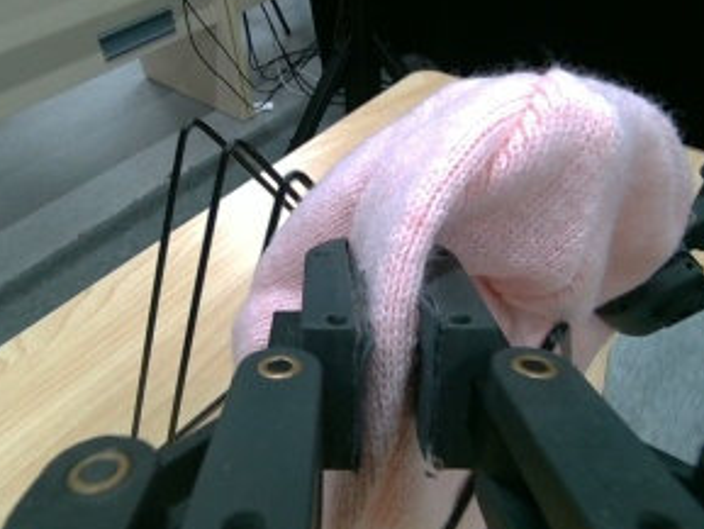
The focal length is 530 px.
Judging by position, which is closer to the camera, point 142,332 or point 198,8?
point 142,332

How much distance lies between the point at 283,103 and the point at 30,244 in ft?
2.851

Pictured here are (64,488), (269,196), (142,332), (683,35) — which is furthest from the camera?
(683,35)

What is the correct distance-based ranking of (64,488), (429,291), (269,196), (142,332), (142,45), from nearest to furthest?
(64,488) < (429,291) < (142,332) < (269,196) < (142,45)

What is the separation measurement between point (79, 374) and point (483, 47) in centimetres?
120.8

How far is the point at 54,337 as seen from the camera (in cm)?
35.4

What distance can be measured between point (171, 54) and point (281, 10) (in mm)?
673

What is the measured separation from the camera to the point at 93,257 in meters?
1.248

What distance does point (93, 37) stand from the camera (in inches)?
46.93

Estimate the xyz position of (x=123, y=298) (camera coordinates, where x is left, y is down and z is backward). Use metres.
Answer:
(0.167, 0.025, -0.377)

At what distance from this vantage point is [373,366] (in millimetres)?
87

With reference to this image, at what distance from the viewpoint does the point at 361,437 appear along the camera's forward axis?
86 mm

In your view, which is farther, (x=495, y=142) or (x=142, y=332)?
(x=142, y=332)

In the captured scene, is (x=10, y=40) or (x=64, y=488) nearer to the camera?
(x=64, y=488)

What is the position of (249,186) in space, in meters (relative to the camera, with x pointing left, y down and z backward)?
(0.091, -0.069, -0.462)

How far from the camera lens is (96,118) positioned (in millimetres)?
1697

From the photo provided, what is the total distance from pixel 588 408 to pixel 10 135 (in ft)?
6.558

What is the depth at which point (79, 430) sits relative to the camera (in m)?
0.306

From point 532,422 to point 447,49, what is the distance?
4.647 feet

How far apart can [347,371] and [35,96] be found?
135.4 centimetres

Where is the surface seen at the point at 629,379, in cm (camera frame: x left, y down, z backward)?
(-15.8, 6.5, -31.2)

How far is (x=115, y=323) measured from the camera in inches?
14.22

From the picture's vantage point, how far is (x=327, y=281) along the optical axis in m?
0.092
